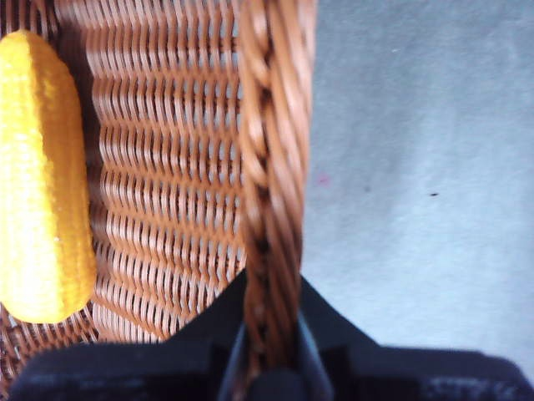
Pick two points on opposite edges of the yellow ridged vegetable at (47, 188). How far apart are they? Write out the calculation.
Physical size: about 14.3 cm
Edges: (47, 43), (47, 322)
Size in the image = 322 - 43 = 279 px
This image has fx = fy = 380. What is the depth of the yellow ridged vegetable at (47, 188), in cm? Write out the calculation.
Distance from the camera = focal length * physical size / size in the image = 380 * 14.3 / 279 = 19.5 cm
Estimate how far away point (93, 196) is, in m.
0.211
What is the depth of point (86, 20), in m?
0.197
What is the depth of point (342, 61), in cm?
30.5
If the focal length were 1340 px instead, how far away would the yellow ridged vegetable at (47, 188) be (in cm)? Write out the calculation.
Distance from the camera = focal length * physical size / size in the image = 1340 * 14.3 / 279 = 68.7 cm
